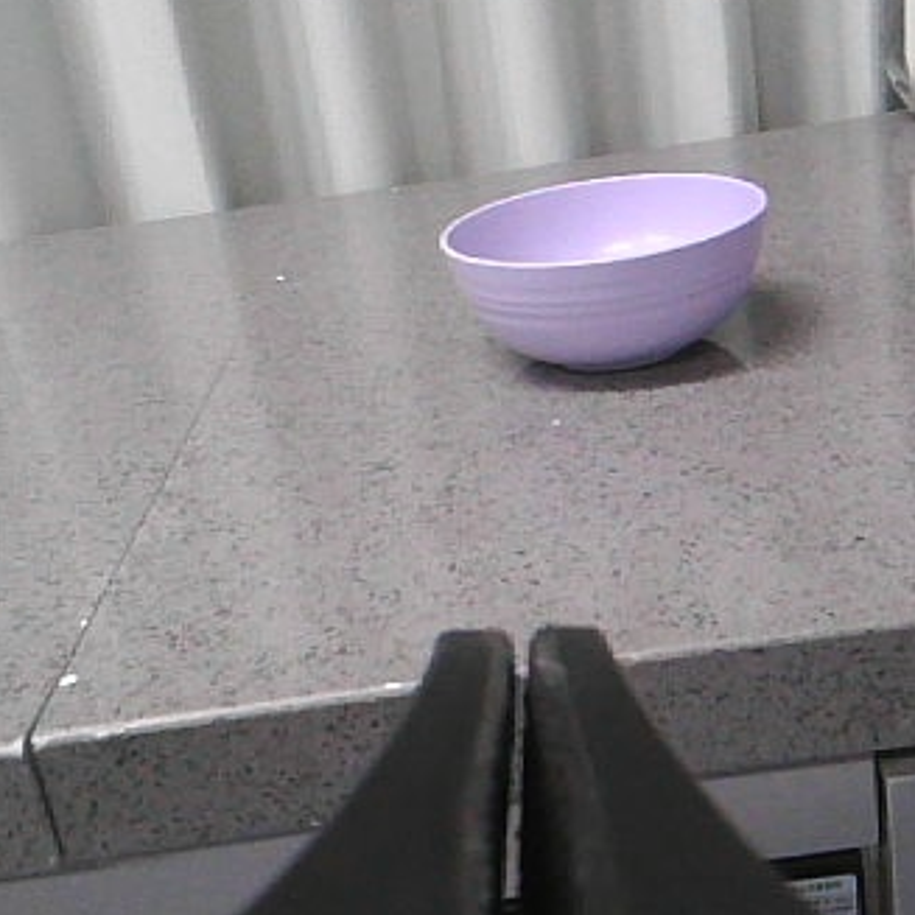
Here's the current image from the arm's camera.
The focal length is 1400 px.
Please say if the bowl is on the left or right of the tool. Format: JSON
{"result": "right"}
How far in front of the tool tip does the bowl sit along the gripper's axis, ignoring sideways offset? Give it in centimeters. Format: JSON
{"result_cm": 39.6}
